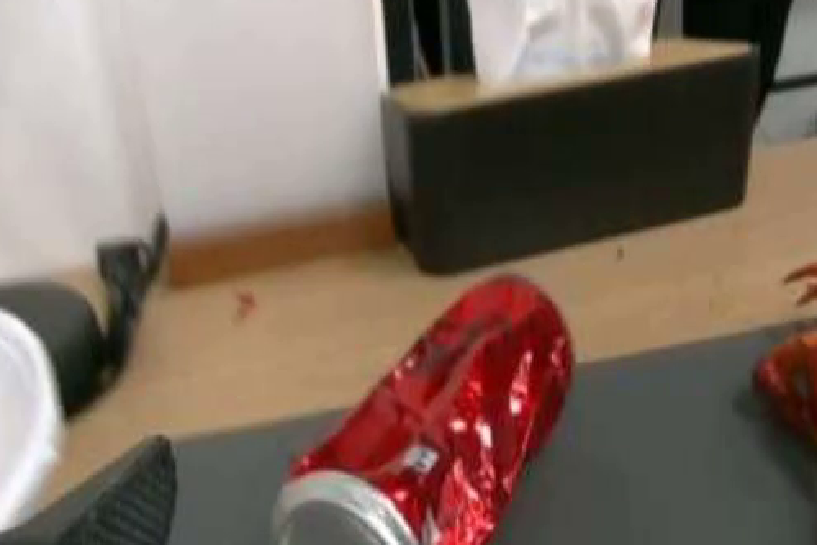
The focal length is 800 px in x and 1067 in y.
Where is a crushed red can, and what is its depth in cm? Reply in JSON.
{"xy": [393, 506], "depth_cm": 22.9}
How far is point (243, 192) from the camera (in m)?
0.54
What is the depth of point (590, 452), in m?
0.34
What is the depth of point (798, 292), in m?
0.43
